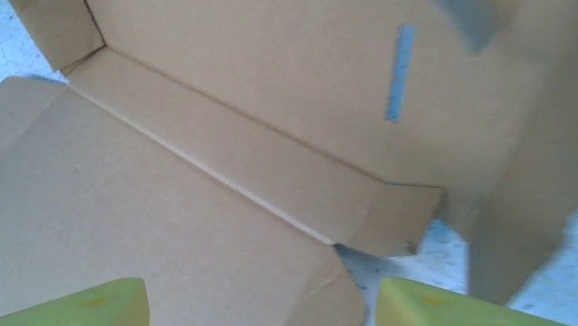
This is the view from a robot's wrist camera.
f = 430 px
Query: How much space is there between your fingertips and the box at (245, 124)?
Result: 22.8 cm
